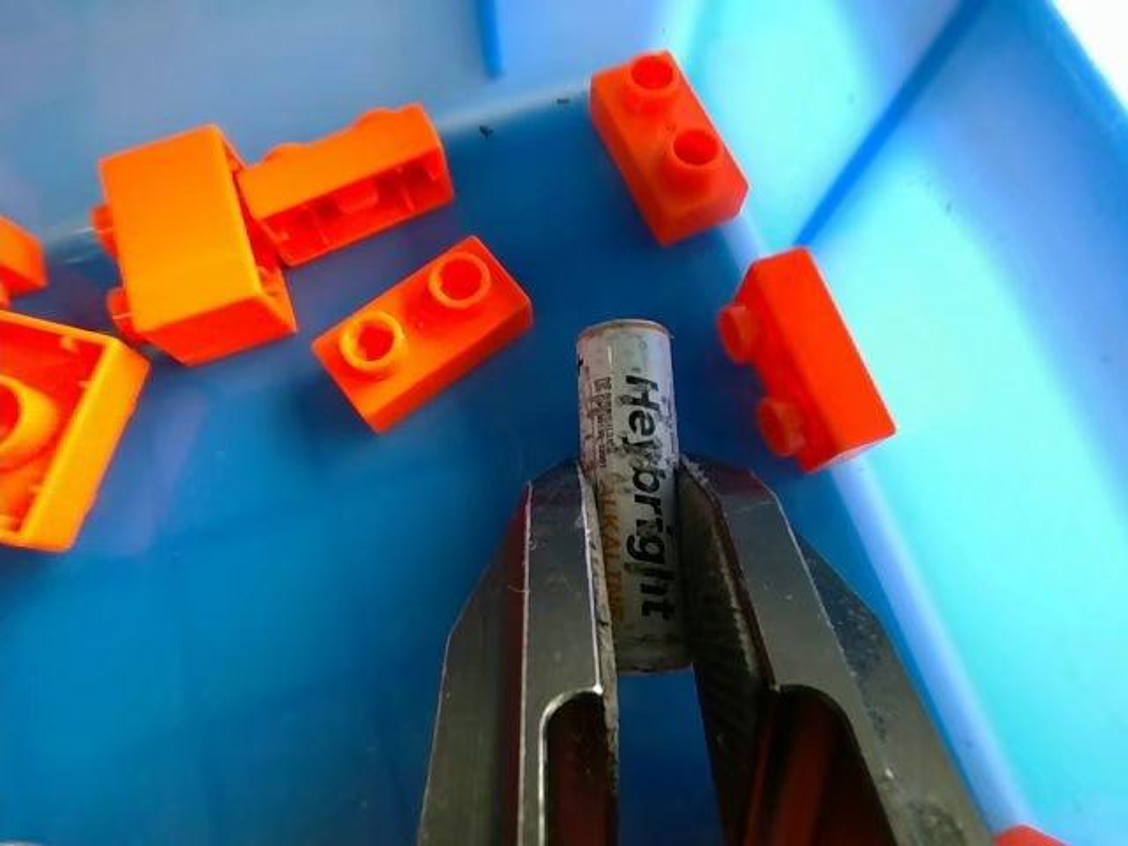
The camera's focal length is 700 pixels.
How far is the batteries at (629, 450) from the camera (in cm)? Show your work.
Physical size: about 4.8 cm
Edges: (623, 319), (641, 671)
Apparent size = sqrt((641 - 623)^2 + (671 - 319)^2) = 352 px
Depth = focal length * physical size / apparent size = 700 * 4.8 / 352 = 9.5 cm
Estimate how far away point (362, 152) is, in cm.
11.5
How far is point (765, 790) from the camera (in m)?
0.063
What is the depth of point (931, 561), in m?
0.107
